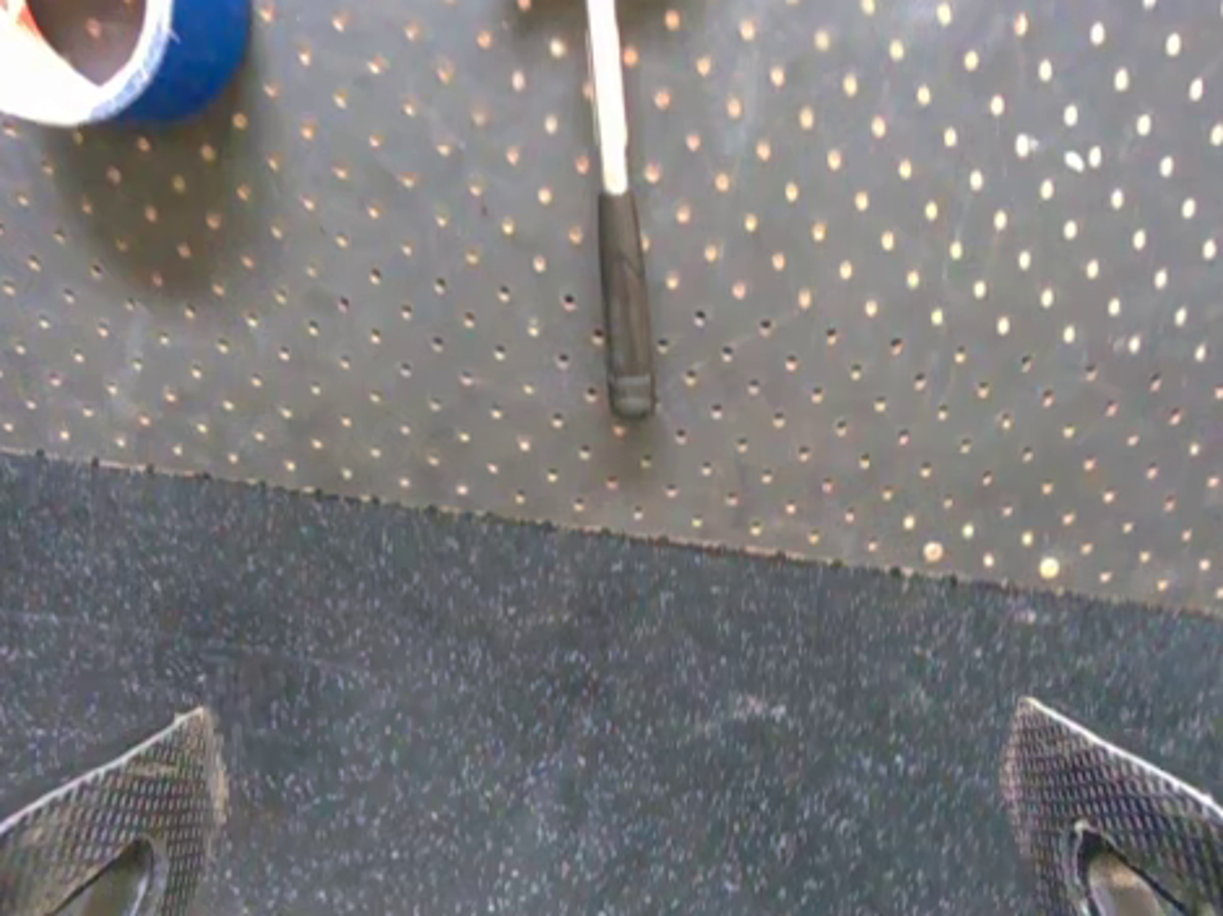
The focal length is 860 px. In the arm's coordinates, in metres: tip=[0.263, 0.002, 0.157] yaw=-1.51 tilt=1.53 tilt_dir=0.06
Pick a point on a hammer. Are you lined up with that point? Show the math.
Hammer: at (618, 201)
Going straight down, the gripper lands: below the image
Offset right in the image ≈ -0.005 m
Offset up in the image ≈ 0.246 m
Image right, in the arm's axes = (cos(yaw), sin(yaw)) = (cos(-1.51), sin(-1.51)) = (0.061, -0.998)
Image up, in the arm's axes = (-sin(yaw), cos(yaw)) = (0.998, 0.061)
Move = offset right · image right + offset up · image up = -0.005 · (0.061, -0.998) + 0.246 · (0.998, 0.061) = (0.245, 0.020) m
Target = tip + move = (0.263, 0.002) + (0.245, 0.020) = (0.508, 0.022) m
Distance to move = √(0.245² + 0.020²) = 0.246 m
Lined up (within 0.02 m)? 0.246 ≥ 0.02, so no
